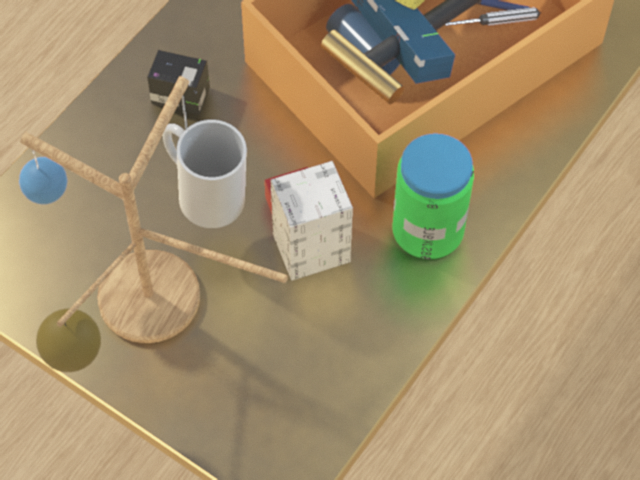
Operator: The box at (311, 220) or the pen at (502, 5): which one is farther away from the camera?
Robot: the pen
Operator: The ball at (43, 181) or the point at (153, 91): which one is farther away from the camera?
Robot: the point at (153, 91)
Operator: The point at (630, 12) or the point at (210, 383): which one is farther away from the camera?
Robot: the point at (630, 12)
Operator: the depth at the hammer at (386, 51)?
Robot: About 1.77 meters.
